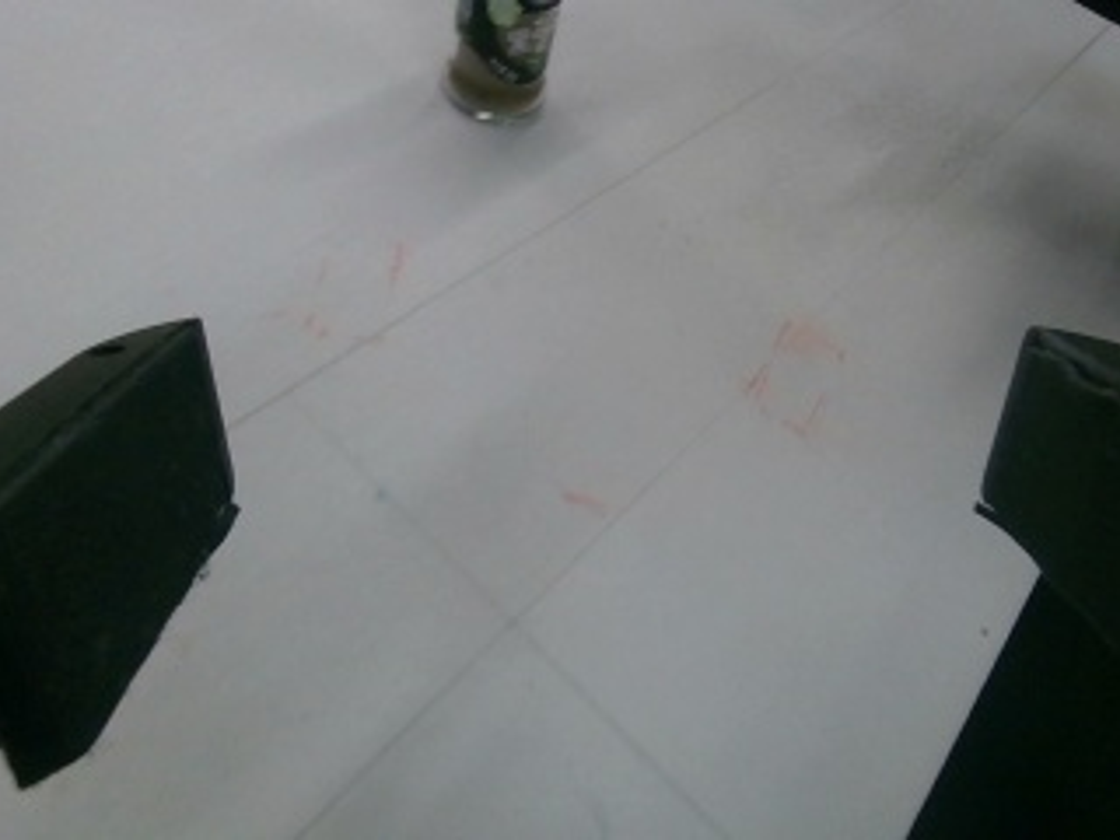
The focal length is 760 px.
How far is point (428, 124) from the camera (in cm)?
29.0
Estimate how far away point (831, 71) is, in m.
0.38
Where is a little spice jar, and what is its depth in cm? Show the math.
Pixel: (491, 96)
Endpoints: (457, 50), (543, 65)
Apparent size = √((543 − 457)² + (65 − 50)²) = 87 px
Physical size ≈ 3.2 cm
Distance = focal length × physical size ÷ apparent size = 760 × 3.2 ÷ 87 = 28.0 cm
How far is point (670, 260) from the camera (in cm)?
28.0
